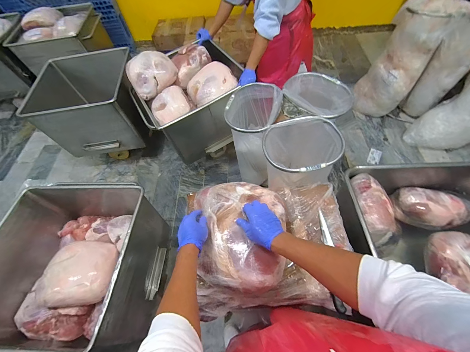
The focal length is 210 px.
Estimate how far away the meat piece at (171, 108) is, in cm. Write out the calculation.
Endpoints: (152, 114), (186, 95)
Real size ≈ 23.6 cm
Size in the image = √((186 − 152)² + (114 − 95)²) = 39 px
Distance from the camera = focal length × real size / size in the image = 210 × 23.6 / 39 = 127.1 cm
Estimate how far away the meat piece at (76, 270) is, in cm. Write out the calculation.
Endpoints: (35, 282), (110, 282)
Real size ≈ 36.6 cm
Size in the image = 110 − 35 = 75 px
Distance from the camera = focal length × real size / size in the image = 210 × 36.6 / 75 = 102.5 cm
